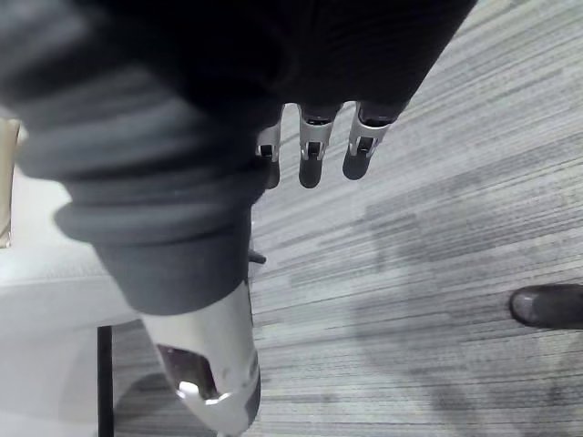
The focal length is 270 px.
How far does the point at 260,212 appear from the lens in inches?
30.81

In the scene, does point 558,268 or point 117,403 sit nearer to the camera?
point 558,268

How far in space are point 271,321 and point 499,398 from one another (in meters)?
0.469

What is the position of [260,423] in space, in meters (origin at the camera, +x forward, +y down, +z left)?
(0.676, 0.483, 0.054)

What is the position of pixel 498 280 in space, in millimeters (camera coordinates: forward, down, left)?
(479, 93, -378)

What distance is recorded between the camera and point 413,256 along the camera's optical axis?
1.821ft

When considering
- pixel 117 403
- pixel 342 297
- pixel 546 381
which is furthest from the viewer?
pixel 117 403

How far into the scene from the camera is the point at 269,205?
770mm

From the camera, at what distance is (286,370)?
66.2cm

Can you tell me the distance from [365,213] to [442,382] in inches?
13.92

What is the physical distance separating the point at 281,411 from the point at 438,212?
572mm

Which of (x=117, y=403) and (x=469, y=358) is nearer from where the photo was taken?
(x=469, y=358)

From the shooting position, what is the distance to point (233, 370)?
7.6 centimetres

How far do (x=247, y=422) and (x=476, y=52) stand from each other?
74.4cm

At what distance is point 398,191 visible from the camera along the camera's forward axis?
588 mm

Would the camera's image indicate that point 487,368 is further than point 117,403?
No

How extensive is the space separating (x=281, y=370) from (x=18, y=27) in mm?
737

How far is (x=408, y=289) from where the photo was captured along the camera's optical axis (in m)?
0.550

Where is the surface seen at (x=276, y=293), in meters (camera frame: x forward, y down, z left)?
(0.713, 0.170, 0.017)

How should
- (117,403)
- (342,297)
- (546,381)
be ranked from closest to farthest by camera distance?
(546,381) < (342,297) < (117,403)

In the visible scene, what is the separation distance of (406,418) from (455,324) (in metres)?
0.202

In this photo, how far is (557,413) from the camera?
412 millimetres

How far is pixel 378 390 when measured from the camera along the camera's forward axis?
0.550 m
